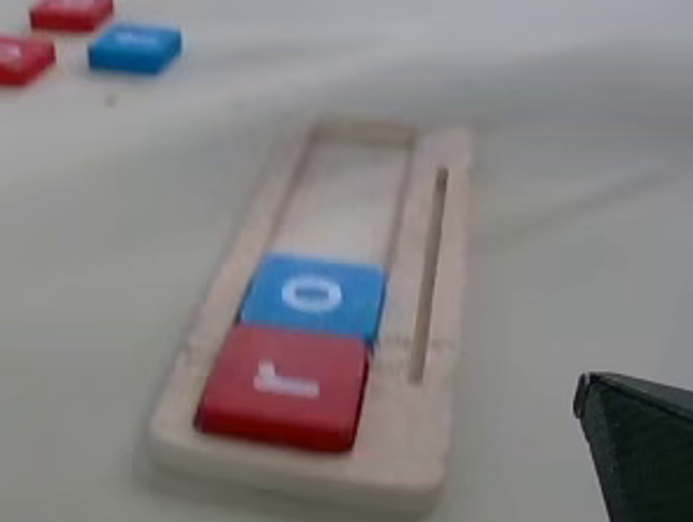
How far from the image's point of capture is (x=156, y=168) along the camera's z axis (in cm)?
30.2

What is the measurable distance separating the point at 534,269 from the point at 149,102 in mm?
163

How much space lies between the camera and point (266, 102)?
35.1 cm

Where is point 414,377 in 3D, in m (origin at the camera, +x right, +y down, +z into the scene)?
(0.015, 0.026, 0.212)

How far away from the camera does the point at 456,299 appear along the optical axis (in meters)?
0.241

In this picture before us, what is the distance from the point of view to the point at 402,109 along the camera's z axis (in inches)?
13.80

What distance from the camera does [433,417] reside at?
20.2cm

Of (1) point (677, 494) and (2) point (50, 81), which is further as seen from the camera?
(2) point (50, 81)

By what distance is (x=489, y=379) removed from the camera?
224 mm

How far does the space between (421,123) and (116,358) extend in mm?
162

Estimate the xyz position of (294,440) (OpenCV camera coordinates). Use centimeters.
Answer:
(-1.1, 3.7, 19.0)

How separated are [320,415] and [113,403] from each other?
1.91 inches

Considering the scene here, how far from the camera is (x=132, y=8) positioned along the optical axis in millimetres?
438

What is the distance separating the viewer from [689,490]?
86 millimetres

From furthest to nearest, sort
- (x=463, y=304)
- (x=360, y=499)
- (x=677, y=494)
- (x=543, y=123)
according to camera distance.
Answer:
(x=543, y=123) > (x=463, y=304) > (x=360, y=499) > (x=677, y=494)

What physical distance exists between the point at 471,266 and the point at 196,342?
0.284ft

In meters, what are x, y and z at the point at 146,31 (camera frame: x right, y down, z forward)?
(-0.083, -0.095, 0.388)

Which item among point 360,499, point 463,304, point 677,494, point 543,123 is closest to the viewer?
point 677,494

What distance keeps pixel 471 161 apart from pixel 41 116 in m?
0.154

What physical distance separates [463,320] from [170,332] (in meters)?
0.075

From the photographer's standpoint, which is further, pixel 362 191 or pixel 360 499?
pixel 362 191

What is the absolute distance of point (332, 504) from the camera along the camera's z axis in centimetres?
18.5
